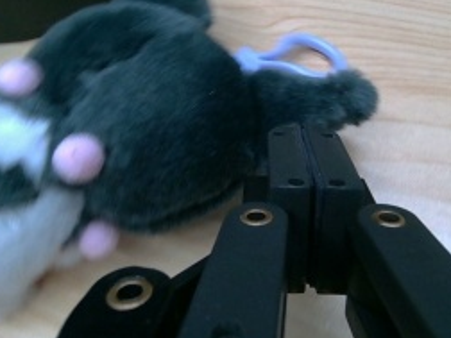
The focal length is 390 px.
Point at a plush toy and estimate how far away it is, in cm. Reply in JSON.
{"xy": [106, 142], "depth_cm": 9.5}
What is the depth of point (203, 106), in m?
0.102
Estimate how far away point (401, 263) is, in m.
0.060
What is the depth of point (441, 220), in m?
0.122
